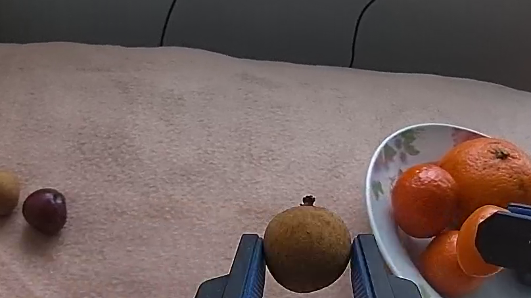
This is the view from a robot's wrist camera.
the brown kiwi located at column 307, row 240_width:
2.6 centimetres
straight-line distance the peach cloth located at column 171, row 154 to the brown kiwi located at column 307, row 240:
15.3 centimetres
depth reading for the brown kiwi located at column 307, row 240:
10.9 centimetres
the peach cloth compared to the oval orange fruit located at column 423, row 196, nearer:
the oval orange fruit
